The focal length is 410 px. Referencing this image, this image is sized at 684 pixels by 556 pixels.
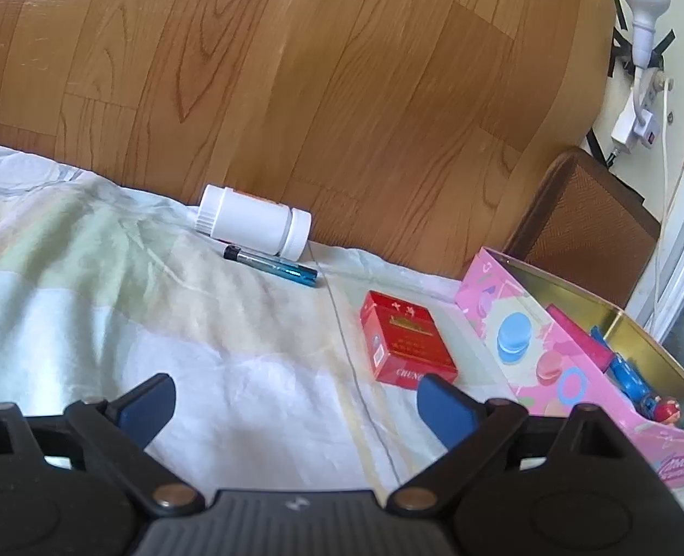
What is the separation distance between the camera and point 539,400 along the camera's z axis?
0.286 metres

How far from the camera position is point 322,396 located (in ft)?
0.725

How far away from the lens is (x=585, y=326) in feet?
1.763

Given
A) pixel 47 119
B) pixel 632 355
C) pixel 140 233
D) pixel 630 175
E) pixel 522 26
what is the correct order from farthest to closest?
pixel 630 175 → pixel 632 355 → pixel 522 26 → pixel 47 119 → pixel 140 233

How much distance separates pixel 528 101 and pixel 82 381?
520mm

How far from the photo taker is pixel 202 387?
18.8 cm

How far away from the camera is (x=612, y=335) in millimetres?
531

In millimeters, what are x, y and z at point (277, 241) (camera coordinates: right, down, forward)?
(-58, -34, 369)

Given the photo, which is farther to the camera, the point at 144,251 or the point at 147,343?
the point at 144,251

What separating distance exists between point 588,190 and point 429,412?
51.6cm

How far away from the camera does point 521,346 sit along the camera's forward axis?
0.332 meters

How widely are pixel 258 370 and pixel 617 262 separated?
2.093 feet

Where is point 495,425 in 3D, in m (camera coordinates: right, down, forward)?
(0.037, 0.034, 0.087)

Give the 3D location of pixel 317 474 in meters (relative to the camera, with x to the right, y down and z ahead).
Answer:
(-0.009, 0.089, 0.169)

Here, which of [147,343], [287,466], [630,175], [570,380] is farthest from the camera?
[630,175]

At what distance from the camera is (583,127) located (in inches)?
18.42

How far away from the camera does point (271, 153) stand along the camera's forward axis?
40.5 centimetres

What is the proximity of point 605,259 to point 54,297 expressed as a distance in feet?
2.331

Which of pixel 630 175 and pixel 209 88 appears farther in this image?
pixel 630 175

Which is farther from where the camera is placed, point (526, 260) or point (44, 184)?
point (526, 260)

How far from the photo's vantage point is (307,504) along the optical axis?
0.055 metres

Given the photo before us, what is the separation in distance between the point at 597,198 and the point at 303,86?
444 mm

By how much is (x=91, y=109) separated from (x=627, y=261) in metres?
0.813
